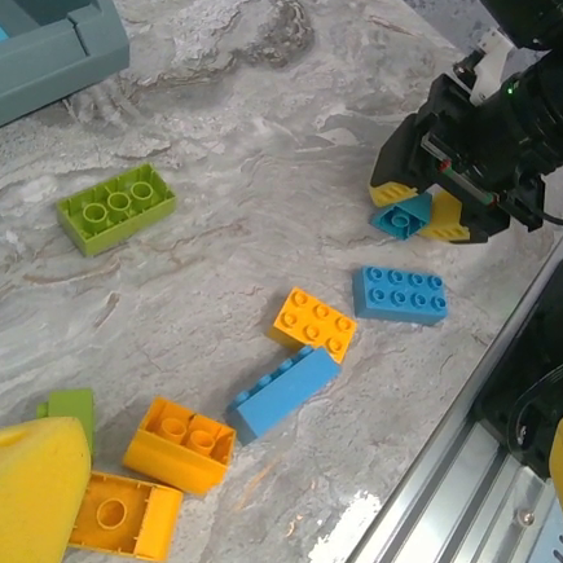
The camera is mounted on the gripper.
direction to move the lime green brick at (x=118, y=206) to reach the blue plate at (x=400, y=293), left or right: right
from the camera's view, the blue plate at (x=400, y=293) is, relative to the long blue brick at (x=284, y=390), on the right.
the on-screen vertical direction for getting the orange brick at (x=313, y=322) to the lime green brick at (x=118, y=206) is up
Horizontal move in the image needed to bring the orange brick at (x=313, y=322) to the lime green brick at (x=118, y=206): left.
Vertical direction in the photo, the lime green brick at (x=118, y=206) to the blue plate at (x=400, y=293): down.
